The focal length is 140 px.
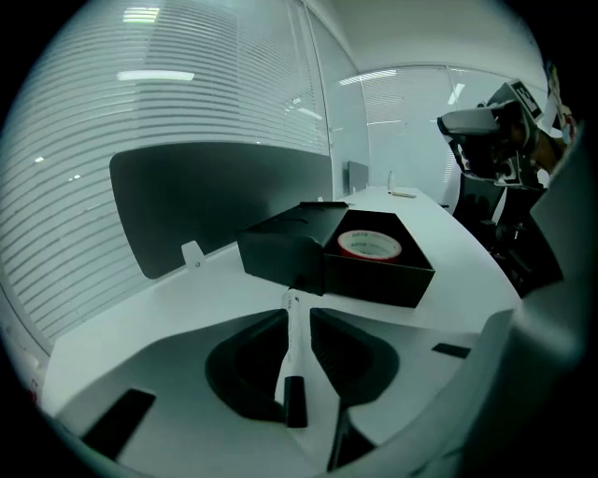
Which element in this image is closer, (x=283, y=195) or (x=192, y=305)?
(x=192, y=305)

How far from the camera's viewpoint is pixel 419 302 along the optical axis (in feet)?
0.394

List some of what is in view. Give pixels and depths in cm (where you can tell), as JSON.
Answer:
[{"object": "red tape roll", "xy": [367, 246], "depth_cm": 21.5}, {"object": "dark partition panel", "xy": [210, 196], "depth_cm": 25.1}, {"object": "black cap", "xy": [296, 403]}, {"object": "black box", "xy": [374, 272], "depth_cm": 13.1}]

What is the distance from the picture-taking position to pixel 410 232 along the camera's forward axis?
306 mm

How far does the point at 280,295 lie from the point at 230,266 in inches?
4.95

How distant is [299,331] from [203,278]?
0.185 meters

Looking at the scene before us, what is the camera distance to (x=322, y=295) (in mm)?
168

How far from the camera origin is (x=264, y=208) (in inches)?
14.65

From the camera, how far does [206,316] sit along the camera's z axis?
144 millimetres

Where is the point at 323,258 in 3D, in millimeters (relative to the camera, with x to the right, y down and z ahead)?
(29, 23, 150)

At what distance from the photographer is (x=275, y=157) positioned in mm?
363

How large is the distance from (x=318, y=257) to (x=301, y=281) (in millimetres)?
46

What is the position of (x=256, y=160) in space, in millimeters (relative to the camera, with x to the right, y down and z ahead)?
(-100, -193, 317)

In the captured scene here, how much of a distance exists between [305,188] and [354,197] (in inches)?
19.41

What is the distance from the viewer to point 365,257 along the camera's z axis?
0.485 feet

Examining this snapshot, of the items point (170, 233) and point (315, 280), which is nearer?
point (315, 280)

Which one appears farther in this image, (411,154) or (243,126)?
(411,154)

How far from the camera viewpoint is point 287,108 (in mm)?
401
